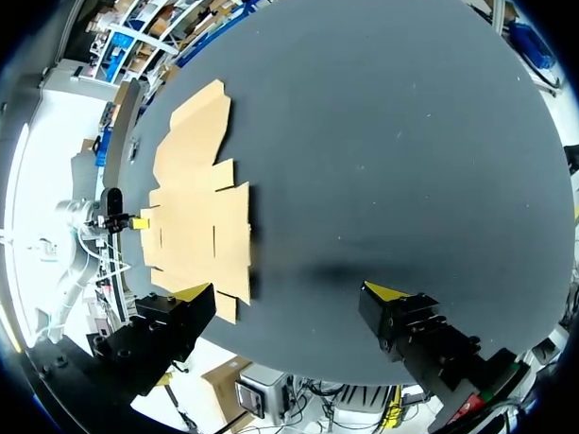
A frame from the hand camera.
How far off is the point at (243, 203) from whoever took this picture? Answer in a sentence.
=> In camera coordinates, the point at (243, 203) has a depth of 23.3 cm.
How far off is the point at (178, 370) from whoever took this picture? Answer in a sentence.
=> In camera coordinates, the point at (178, 370) has a depth of 180.4 cm.
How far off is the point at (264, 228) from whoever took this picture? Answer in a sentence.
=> In camera coordinates, the point at (264, 228) has a depth of 22.1 cm.
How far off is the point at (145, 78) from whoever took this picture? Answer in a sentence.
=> In camera coordinates, the point at (145, 78) has a depth of 216.9 cm.
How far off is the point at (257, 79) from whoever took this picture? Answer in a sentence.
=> In camera coordinates, the point at (257, 79) has a depth of 24.6 cm.
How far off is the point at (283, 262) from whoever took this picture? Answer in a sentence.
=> In camera coordinates, the point at (283, 262) has a depth of 20.7 cm.
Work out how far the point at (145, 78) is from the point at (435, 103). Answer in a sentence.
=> The straight-line distance between the point at (145, 78) and the point at (435, 103) is 412.0 cm.
